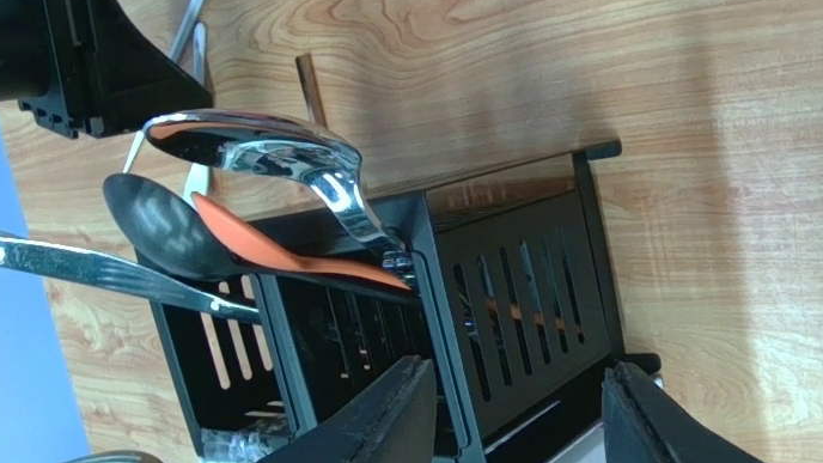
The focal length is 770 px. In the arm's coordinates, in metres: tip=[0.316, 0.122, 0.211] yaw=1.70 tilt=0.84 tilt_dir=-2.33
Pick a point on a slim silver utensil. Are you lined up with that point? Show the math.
Slim silver utensil: pixel (92, 268)
Where the gripper would land if lowered straight down: (806, 211)
Gap right in the picture ≈ -0.251 m
Gap up in the picture ≈ -0.023 m
Picture right, in the arm's axes = (cos(yaw), sin(yaw)) = (cos(1.70), sin(1.70)) = (-0.129, 0.992)
Picture up, in the arm's axes = (-sin(yaw), cos(yaw)) = (-0.992, -0.129)
Move = gap right · picture right + gap up · picture up = -0.251 · (-0.129, 0.992) + (-0.023) · (-0.992, -0.129) = (0.055, -0.246) m
New position = tip + move = (0.316, 0.122) + (0.055, -0.246) = (0.371, -0.124) m
Distance to move = √(0.055² + (-0.246)²) = 0.252 m
Lined up (within 0.02 m)? 0.252 ≥ 0.02, so no
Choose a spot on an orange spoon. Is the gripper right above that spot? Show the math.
Orange spoon: pixel (247, 242)
Where the gripper would land if lowered straight down: (806, 211)
Gap right in the picture ≈ -0.136 m
Gap up in the picture ≈ 0.003 m
Picture right, in the arm's axes = (cos(yaw), sin(yaw)) = (cos(1.70), sin(1.70)) = (-0.129, 0.992)
Picture up, in the arm's axes = (-sin(yaw), cos(yaw)) = (-0.992, -0.129)
Move = gap right · picture right + gap up · picture up = -0.136 · (-0.129, 0.992) + 0.003 · (-0.992, -0.129) = (0.015, -0.135) m
New position = tip + move = (0.316, 0.122) + (0.015, -0.135) = (0.331, -0.013) m
Distance to move = √(0.015² + (-0.135)²) = 0.136 m
Lined up (within 0.02 m)? 0.136 ≥ 0.02, so no
